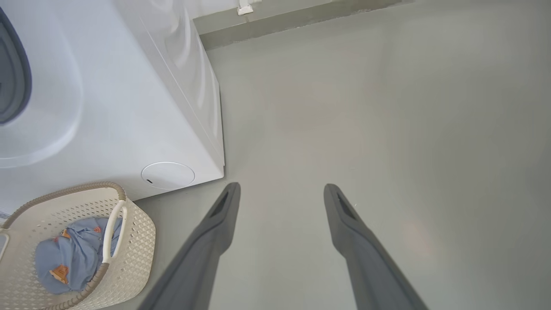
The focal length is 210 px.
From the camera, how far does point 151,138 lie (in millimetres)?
373

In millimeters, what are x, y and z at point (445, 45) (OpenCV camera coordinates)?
(590, -374, 706)

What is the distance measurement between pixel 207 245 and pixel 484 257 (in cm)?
51.0

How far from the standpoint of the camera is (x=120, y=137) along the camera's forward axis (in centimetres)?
35.8

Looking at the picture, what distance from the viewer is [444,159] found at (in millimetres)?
470

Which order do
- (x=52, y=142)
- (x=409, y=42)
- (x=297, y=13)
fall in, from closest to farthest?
(x=52, y=142) < (x=409, y=42) < (x=297, y=13)

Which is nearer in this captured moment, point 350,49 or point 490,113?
point 490,113

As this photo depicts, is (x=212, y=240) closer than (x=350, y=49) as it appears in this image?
Yes

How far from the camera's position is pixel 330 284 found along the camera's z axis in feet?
1.225

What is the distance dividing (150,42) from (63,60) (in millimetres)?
110

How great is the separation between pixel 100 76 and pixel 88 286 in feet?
0.963

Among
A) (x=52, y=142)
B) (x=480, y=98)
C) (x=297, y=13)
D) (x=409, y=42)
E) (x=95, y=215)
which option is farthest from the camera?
(x=297, y=13)

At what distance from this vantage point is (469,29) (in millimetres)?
738

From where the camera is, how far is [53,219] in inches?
17.61

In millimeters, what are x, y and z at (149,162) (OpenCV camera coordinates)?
(-253, 18, 421)

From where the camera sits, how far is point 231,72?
79.3 cm

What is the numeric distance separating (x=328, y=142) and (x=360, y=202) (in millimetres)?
171

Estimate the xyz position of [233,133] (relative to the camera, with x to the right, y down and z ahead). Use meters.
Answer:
(-0.123, -0.060, 0.619)

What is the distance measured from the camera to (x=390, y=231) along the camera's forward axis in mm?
405

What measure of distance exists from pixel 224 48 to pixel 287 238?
815mm

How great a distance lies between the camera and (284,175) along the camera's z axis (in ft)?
1.681

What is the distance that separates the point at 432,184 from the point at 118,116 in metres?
0.605

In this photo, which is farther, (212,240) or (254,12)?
(254,12)
